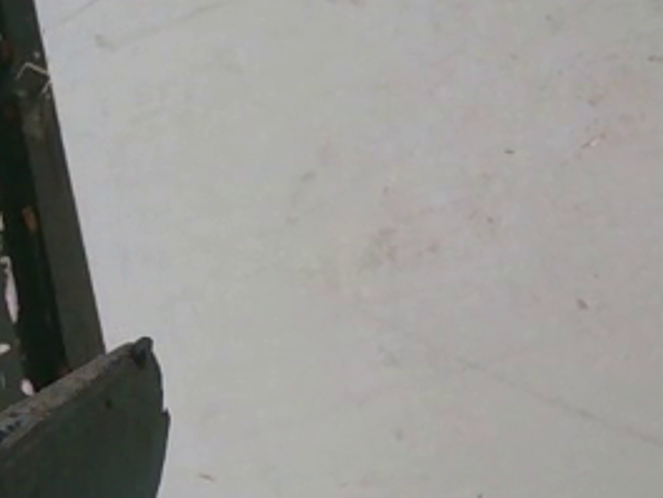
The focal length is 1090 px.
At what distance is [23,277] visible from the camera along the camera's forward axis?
414mm

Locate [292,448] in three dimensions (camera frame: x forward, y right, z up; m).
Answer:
(0.380, -0.012, -0.069)

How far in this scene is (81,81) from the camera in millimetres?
428

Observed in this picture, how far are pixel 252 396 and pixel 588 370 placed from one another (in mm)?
117

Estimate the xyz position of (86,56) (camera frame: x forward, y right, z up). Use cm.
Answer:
(42.9, -9.1, 7.3)

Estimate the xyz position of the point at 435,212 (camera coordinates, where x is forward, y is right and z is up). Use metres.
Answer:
(0.386, 0.038, 0.013)

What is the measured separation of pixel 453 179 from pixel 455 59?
0.05 m

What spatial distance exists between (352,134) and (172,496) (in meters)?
0.14

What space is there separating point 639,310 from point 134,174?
19.1 centimetres

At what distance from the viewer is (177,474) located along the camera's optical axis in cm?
38.7

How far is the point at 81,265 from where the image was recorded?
0.41m

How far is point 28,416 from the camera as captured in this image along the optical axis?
0.392ft

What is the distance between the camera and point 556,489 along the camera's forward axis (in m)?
0.36

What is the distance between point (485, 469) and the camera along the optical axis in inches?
14.30

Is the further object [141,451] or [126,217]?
[126,217]

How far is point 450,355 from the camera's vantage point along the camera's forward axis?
374 mm

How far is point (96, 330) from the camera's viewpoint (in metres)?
0.41

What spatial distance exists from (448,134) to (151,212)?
0.368ft

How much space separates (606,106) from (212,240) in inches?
5.91
